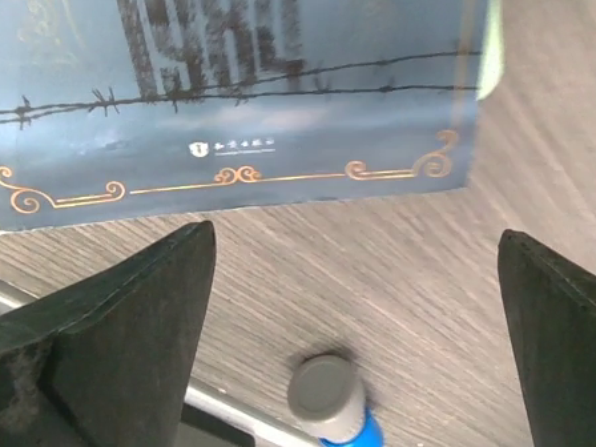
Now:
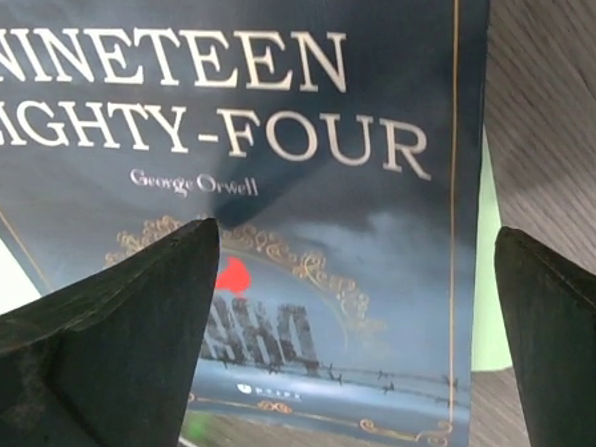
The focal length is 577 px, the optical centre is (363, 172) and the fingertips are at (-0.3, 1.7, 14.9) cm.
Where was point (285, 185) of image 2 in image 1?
out of view
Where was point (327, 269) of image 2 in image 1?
out of view
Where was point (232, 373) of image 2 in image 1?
[183, 121]
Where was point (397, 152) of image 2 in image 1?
out of view
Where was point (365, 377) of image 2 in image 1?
[360, 75]
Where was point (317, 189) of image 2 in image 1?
out of view
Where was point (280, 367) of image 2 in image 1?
[251, 88]
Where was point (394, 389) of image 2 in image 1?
[393, 88]
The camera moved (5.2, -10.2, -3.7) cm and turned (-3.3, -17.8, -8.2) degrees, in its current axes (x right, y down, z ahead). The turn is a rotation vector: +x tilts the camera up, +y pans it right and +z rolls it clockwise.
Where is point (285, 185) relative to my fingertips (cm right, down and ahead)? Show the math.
In image 1: out of view, so can't triangulate
Estimated depth ≈ 14.2 cm
Right of the camera = (x - centre x) × depth / focal length = (285 - 363) × 14.2 / 577 = -1.9 cm
Down from the camera = (y - centre y) × depth / focal length = (185 - 172) × 14.2 / 577 = 0.3 cm
Offset = (right, down, depth) - fingertips = (-1.9, 0.3, 14.2) - (-0.3, 1.7, 14.9) = (-1.6, -1.4, -0.7) cm
Would closing now pinch that exact spot? maybe
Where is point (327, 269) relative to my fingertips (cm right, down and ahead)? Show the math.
In image 1: out of view, so can't triangulate
Estimated depth ≈ 15.9 cm
Right of the camera = (x - centre x) × depth / focal length = (327 - 363) × 15.9 / 577 = -1.0 cm
Down from the camera = (y - centre y) × depth / focal length = (269 - 172) × 15.9 / 577 = 2.7 cm
Offset = (right, down, depth) - fingertips = (-1.0, 2.7, 15.9) - (-0.3, 1.7, 14.9) = (-0.7, 1.0, 1.0) cm
Would closing now pinch that exact spot? maybe
